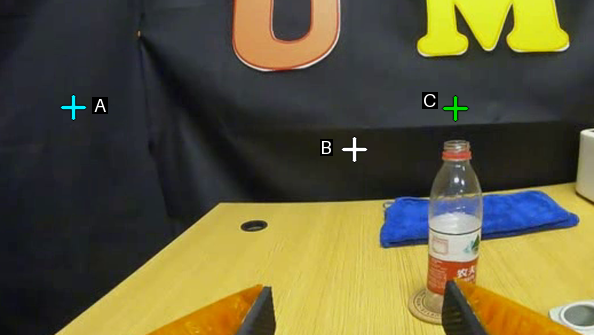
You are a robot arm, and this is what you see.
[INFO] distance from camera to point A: 71.3 cm
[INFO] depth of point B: 77.6 cm
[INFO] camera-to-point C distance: 68.9 cm
